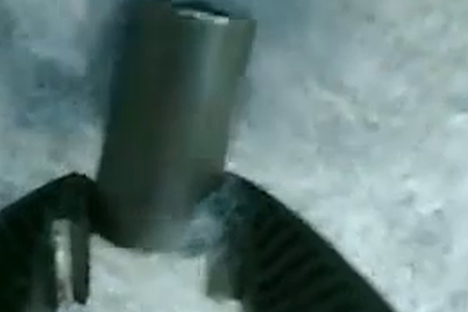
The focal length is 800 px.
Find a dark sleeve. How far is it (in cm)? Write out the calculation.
Location: (177, 118)
Opposite edges: (108, 113), (228, 137)
Span in the image = sqrt((228 - 108)**2 + (137 - 113)**2) = 122 px
Physical span ~ 1.8 cm
Distance = focal length * physical span / span in the image = 800 * 1.8 / 122 = 11.8 cm
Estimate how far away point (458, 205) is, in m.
0.135
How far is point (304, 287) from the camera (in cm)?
9.9
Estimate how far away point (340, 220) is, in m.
0.136
